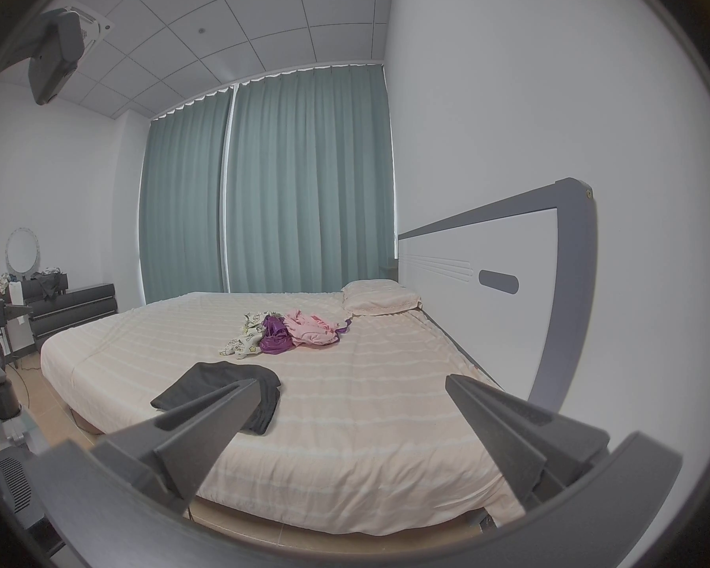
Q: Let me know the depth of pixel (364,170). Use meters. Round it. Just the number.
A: 1.8
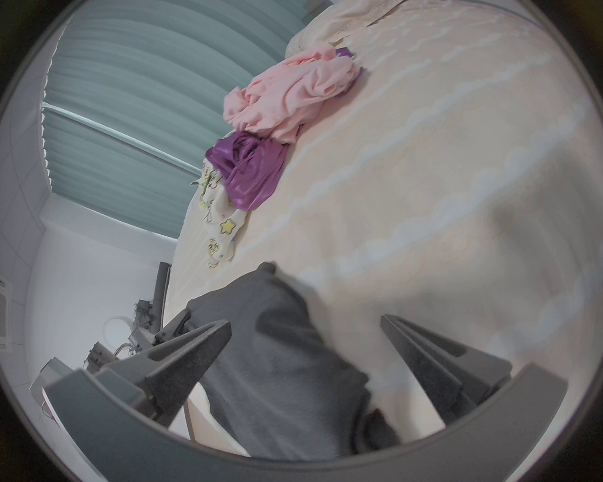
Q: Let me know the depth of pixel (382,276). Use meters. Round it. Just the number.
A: 0.1
